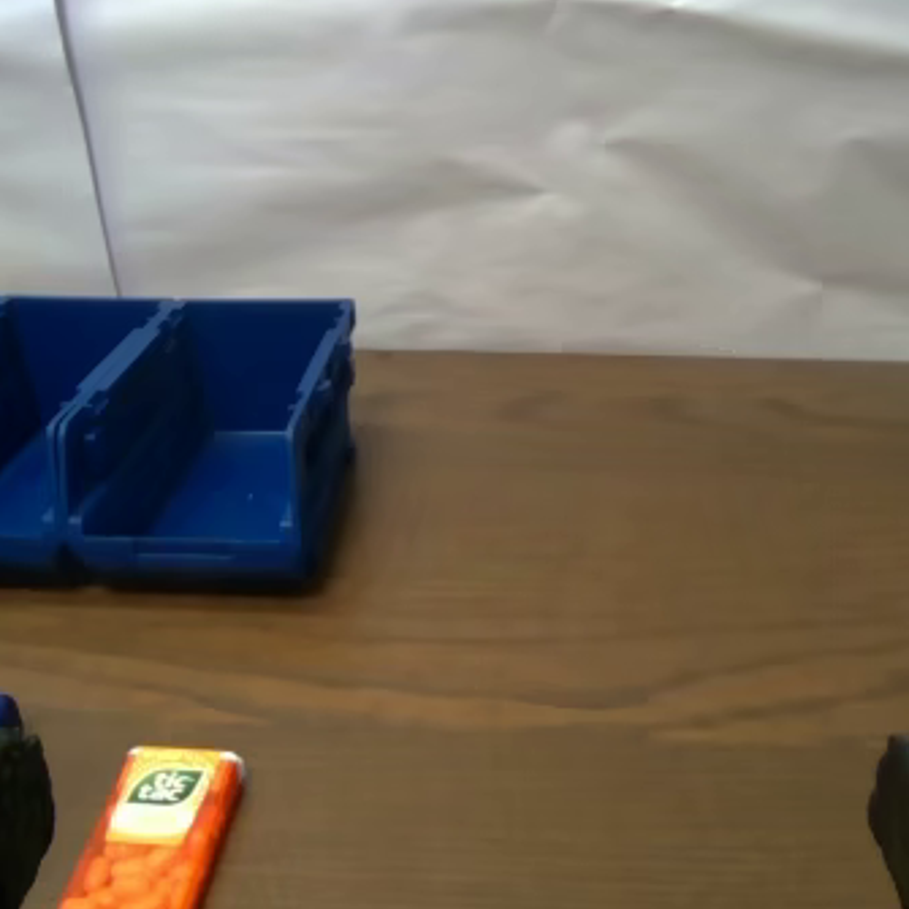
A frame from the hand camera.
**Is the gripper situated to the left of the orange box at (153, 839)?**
No

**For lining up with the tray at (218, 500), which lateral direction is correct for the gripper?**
left

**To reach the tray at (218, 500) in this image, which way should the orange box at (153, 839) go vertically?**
up

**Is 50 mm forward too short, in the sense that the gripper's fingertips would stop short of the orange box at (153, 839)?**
Yes

